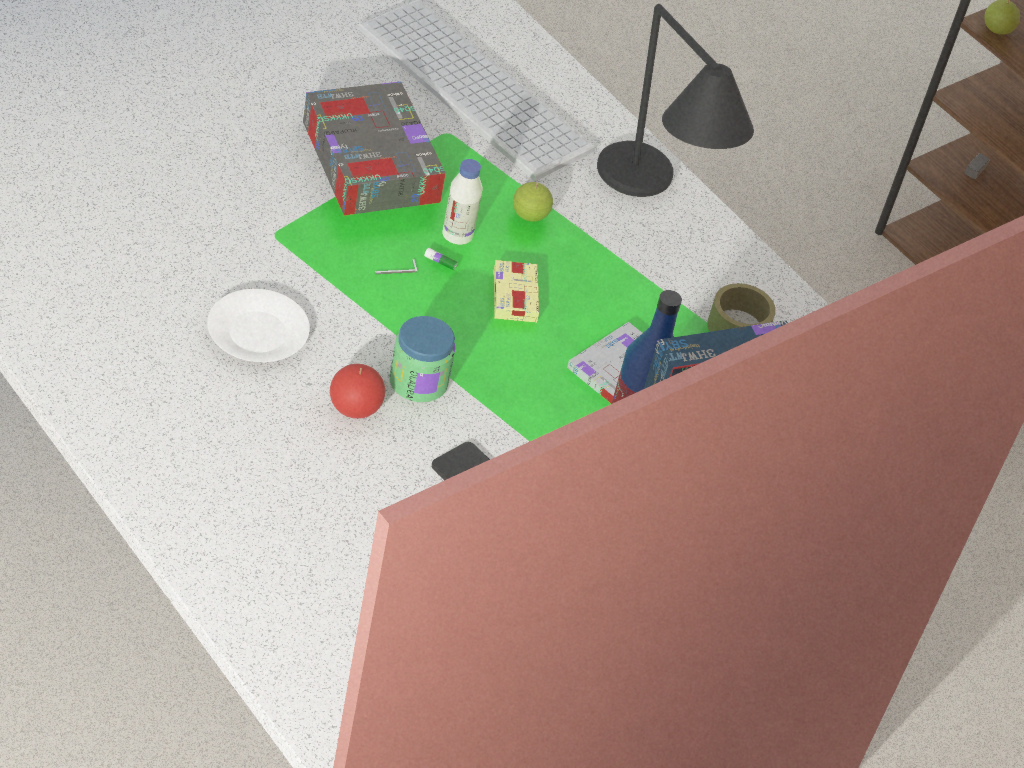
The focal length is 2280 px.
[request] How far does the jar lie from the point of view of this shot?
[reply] 3.12 m
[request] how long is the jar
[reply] 0.12 m
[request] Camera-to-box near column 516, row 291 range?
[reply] 3.34 m
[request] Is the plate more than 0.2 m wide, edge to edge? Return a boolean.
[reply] False
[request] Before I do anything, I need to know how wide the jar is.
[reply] 0.08 m
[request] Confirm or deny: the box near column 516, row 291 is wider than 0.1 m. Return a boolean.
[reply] False
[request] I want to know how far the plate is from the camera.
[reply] 3.24 m
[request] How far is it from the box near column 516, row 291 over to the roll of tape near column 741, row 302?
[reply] 0.34 m
